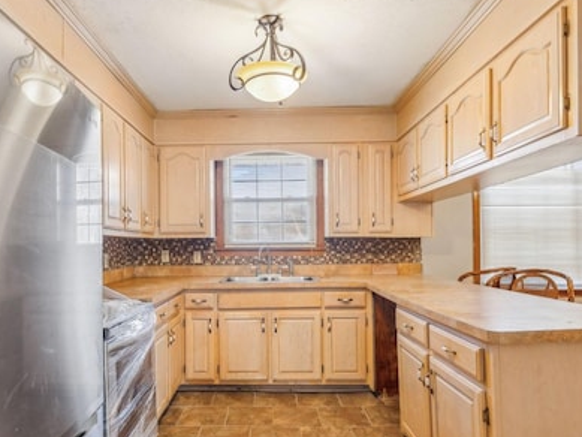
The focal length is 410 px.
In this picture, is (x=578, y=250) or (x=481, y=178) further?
(x=578, y=250)

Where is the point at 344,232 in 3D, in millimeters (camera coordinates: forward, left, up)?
(3678, -449, -139)

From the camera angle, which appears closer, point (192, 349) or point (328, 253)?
point (192, 349)

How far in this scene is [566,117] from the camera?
1.70m

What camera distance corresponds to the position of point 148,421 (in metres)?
1.85

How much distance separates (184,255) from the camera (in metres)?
3.84

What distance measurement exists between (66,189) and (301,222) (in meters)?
3.05

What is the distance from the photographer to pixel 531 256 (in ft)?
13.2

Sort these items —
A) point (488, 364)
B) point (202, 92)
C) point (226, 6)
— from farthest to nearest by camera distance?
point (202, 92)
point (226, 6)
point (488, 364)

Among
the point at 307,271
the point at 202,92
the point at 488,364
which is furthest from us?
the point at 307,271

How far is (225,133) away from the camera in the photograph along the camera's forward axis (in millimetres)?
3652

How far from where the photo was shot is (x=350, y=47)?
2632 millimetres

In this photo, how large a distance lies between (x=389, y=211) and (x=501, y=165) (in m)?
1.54

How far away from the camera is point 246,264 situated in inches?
153

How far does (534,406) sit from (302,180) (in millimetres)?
2888

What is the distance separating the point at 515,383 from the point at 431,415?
629mm

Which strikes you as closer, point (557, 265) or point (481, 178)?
point (481, 178)

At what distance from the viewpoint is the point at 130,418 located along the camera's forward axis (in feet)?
5.28

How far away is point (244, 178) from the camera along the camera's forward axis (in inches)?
159

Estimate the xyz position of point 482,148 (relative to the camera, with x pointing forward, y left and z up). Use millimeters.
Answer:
(2295, -979, 349)

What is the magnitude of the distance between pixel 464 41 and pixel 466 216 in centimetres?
194

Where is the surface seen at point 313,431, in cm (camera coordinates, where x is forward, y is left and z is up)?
(254, -13, -135)

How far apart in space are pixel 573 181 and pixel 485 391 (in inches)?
130
